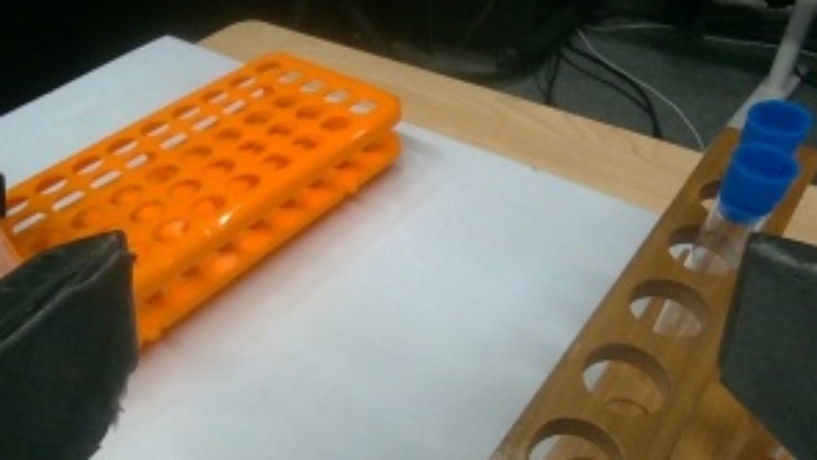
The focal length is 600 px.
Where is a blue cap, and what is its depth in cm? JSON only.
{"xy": [762, 167], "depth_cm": 16.8}
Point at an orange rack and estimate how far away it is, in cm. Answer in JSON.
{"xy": [225, 173], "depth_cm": 32.8}
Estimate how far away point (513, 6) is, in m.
1.522
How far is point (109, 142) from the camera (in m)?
0.356
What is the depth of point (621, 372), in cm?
24.3
